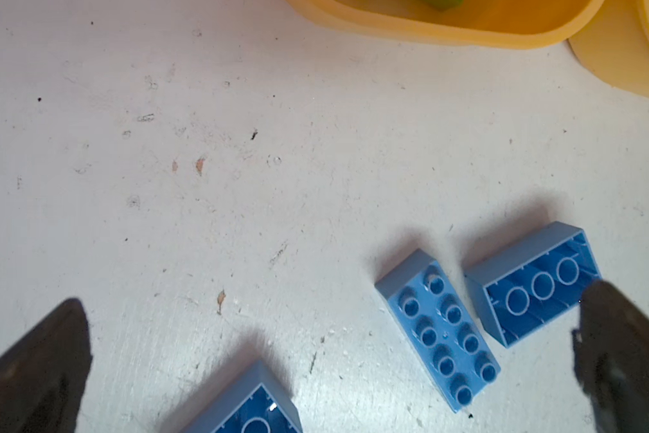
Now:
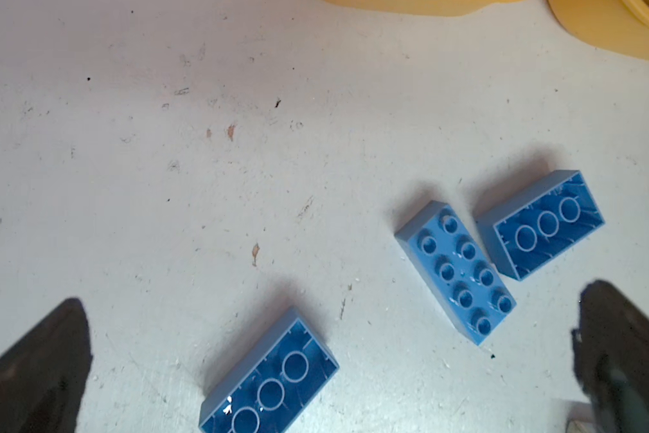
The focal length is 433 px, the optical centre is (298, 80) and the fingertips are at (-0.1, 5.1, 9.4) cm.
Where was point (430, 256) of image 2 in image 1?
[411, 318]
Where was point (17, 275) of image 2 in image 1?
out of view
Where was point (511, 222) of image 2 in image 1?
[503, 283]
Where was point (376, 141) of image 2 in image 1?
[361, 181]
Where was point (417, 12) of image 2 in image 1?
[419, 39]
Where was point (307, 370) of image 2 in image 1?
out of view
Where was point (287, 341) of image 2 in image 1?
[249, 405]
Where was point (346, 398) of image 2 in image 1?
out of view
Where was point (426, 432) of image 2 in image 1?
out of view
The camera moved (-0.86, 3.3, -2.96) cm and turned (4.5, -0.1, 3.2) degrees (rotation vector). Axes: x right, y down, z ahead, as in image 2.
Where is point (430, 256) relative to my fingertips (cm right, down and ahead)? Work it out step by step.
Same point in image 1: (411, 318)
Lens distortion: small
Without the rotation = (411, 318) rotated by (-4.5, 0.1, -3.2) degrees = (432, 357)
Parallax in y = 357 − 256 = 101 px
Pixels from centre = 357 − 80 = 277 px
Depth = (focal length × move down − pixels from centre × move ahead) ÷ parallax = (433 × 3.3 − 277 × (-2.96)) ÷ 101 = (1428.9 − (-819.92)) ÷ 101 = 2248.82 ÷ 101 = 22.3 cm
Right of the camera ≈ 6.8 cm
Down from the camera ≈ 8.5 cm
Offset = (right, down, depth) − fingertips = (6.8, 8.5, 22.3) − (-0.1, 5.1, 9.4) = (6.9, 3.4, 12.9) cm
Would closing now pinch that exact spot? no
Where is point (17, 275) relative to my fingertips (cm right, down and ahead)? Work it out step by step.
Same point in image 1: out of view, so can't triangulate
Depth ≈ 21.8 cm
Right of the camera ≈ -14.2 cm
Down from the camera ≈ 9.2 cm
Offset = (right, down, depth) − fingertips = (-14.2, 9.2, 21.8) − (-0.1, 5.1, 9.4) = (-14.1, 4.1, 12.4) cm
Would closing now pinch that exact spot? no
